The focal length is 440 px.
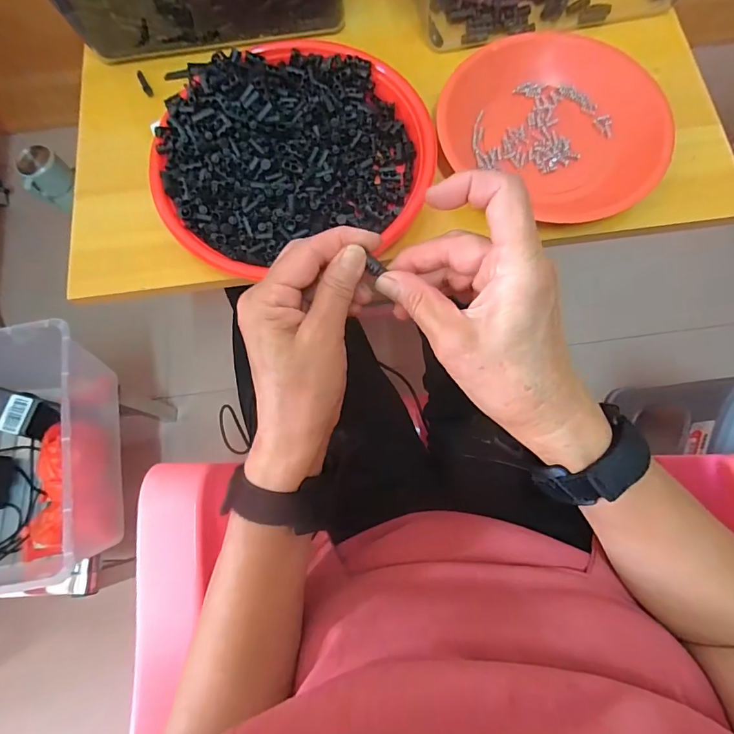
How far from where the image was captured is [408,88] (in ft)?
1.289

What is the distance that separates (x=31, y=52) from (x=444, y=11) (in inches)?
43.25

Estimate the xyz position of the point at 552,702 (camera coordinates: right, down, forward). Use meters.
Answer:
(0.086, 0.155, 0.204)

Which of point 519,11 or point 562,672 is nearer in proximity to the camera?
point 562,672

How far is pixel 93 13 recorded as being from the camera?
402 mm

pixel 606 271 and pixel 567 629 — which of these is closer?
pixel 567 629

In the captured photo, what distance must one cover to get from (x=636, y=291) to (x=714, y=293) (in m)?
0.137

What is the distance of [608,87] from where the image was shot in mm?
405

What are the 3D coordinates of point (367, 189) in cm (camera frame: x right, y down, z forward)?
(0.0, -15.3, 38.1)

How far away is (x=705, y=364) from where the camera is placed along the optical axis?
930mm

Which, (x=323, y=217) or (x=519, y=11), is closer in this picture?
(x=323, y=217)

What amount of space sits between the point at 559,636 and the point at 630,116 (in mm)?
422

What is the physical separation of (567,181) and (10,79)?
50.82 inches

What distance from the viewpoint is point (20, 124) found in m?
1.103

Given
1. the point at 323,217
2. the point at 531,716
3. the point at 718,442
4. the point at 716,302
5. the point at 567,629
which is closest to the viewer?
the point at 531,716

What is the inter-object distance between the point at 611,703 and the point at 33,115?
1526 mm

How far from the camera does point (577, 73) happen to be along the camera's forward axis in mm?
413

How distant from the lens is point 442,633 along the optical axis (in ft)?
0.795

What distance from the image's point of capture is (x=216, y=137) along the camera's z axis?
37.2 cm

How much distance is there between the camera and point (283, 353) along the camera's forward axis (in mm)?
223

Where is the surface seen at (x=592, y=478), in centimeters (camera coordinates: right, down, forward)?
(11.4, 5.6, 22.4)

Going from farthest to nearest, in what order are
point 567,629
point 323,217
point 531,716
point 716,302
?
1. point 716,302
2. point 323,217
3. point 567,629
4. point 531,716

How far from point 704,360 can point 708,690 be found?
2.897 ft
